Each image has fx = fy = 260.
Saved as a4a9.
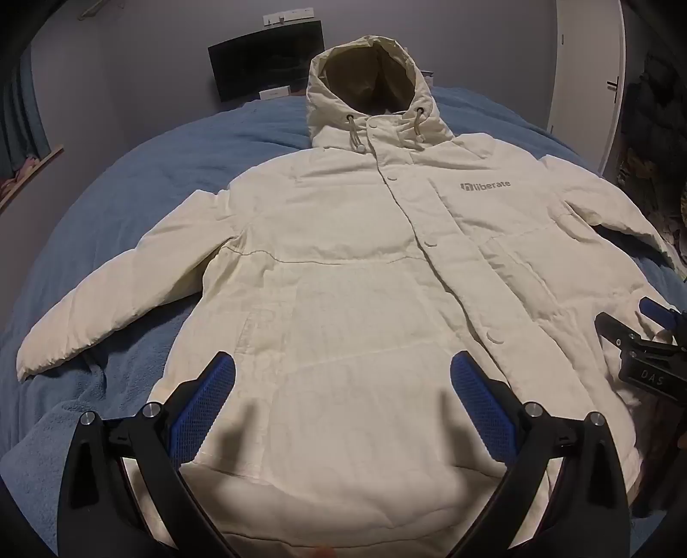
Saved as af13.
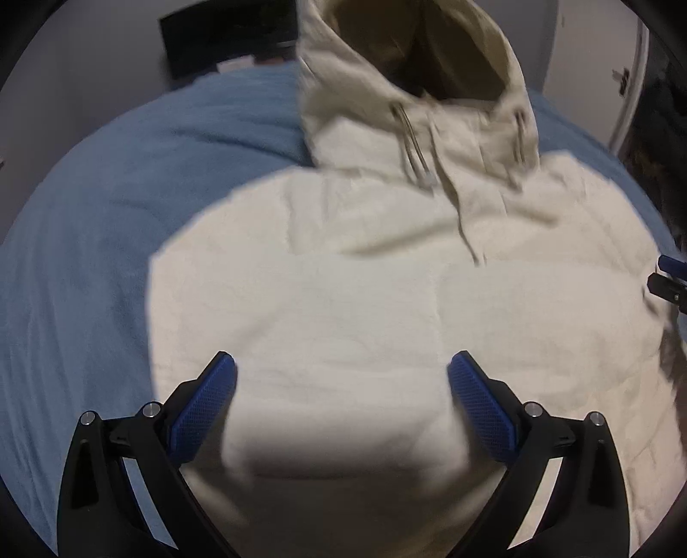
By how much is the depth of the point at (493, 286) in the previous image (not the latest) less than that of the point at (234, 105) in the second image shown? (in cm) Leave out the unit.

12.2

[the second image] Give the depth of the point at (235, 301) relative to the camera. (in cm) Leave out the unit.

14.4

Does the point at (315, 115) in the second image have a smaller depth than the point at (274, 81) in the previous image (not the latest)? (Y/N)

Y.

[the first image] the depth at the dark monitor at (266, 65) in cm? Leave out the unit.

120.6

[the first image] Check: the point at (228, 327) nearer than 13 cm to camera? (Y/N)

N.

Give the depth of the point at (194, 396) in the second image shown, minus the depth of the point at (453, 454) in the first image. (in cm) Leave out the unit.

-3.3

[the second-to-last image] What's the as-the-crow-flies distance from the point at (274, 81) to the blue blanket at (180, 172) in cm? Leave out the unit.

133.3

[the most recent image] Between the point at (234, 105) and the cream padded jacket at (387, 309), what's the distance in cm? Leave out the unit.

41.4

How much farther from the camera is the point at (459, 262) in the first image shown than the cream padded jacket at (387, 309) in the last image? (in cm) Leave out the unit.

9.9

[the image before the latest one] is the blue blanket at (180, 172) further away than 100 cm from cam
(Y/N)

N.

